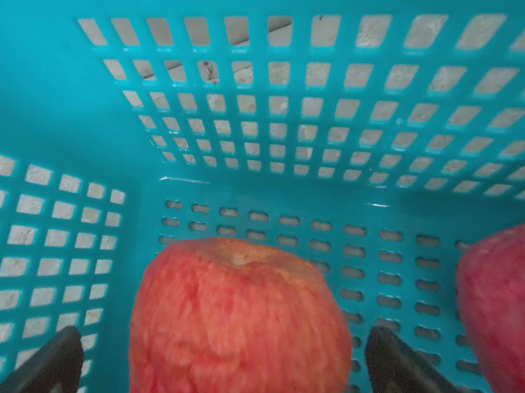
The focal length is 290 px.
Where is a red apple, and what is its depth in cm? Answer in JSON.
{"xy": [239, 325], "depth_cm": 7.5}
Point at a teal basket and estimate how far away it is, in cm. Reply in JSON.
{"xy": [21, 53], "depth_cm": 9.1}
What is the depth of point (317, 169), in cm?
13.4
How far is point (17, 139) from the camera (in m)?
0.103
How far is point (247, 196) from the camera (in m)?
0.152
